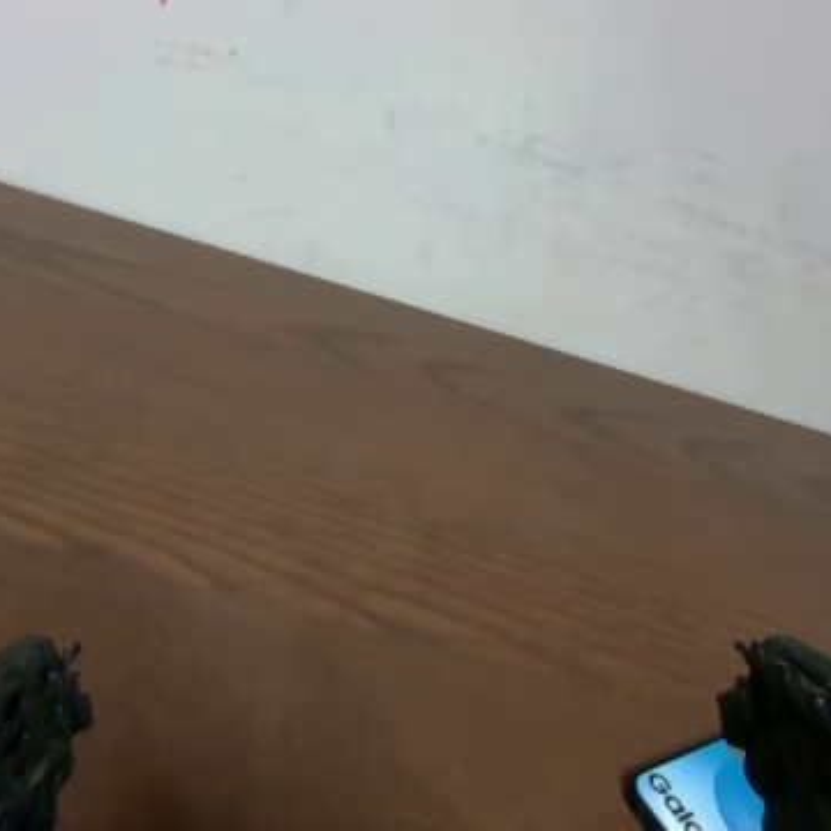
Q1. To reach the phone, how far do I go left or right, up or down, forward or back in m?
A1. right: 0.112 m / down: 0.186 m / forward: 0.124 m

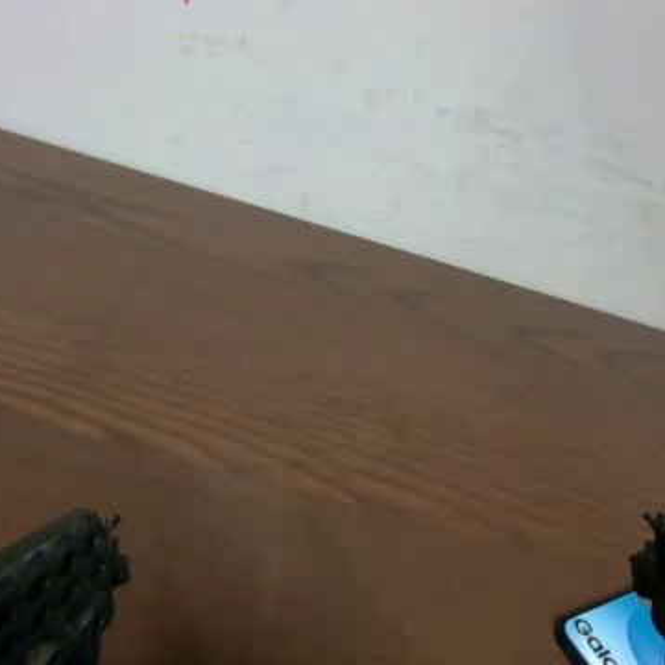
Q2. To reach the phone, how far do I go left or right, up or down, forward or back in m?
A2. right: 0.112 m / down: 0.186 m / forward: 0.124 m

